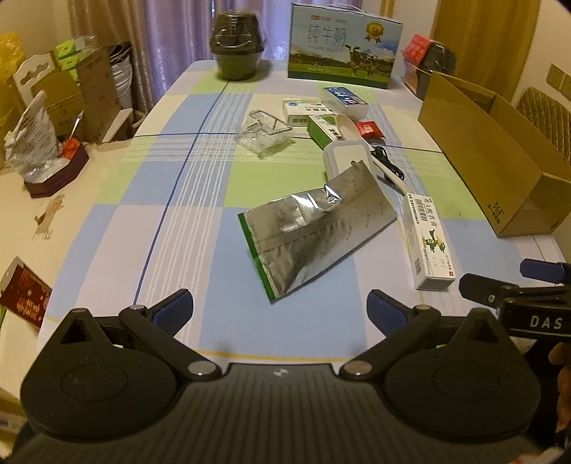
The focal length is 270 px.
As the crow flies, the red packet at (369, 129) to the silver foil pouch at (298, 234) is 0.290 metres.
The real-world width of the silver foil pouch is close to 0.077 metres.
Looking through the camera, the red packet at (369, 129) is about 0.424 metres away.
